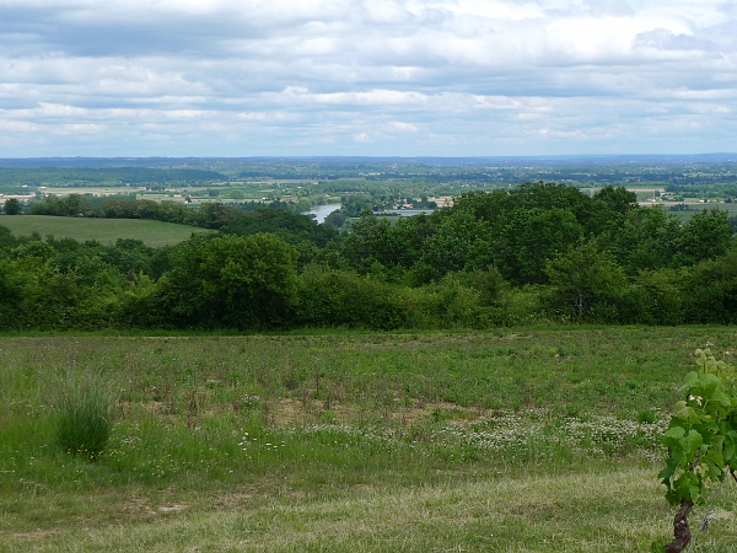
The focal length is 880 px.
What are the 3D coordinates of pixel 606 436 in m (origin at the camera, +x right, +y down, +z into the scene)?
(3.73, 2.52, 13.78)

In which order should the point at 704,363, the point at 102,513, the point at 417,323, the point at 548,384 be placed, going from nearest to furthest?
the point at 704,363 → the point at 102,513 → the point at 548,384 → the point at 417,323

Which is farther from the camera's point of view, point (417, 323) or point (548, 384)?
point (417, 323)

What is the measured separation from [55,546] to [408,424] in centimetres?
793

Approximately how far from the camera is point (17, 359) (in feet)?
67.4

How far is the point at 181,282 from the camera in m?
46.0

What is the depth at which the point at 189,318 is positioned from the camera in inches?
1828

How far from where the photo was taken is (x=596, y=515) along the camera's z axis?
832 centimetres

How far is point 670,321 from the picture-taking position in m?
46.7

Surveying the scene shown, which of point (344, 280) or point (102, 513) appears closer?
point (102, 513)

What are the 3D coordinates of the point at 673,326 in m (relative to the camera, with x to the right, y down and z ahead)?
(16.09, 2.62, 46.10)

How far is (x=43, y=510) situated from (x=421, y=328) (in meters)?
36.9

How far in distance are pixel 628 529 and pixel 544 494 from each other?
160cm

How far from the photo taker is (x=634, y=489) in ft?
30.6

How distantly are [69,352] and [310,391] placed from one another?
9.72m

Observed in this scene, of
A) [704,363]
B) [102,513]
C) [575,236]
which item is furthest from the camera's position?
[575,236]

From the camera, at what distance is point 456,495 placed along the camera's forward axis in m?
9.44

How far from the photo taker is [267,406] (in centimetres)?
1658

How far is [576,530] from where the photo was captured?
25.4 ft

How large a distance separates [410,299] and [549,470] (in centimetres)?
3611

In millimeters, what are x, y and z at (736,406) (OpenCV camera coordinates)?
(2182, 769, 5174)

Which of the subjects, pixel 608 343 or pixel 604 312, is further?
pixel 604 312

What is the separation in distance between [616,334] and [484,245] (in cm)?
3298
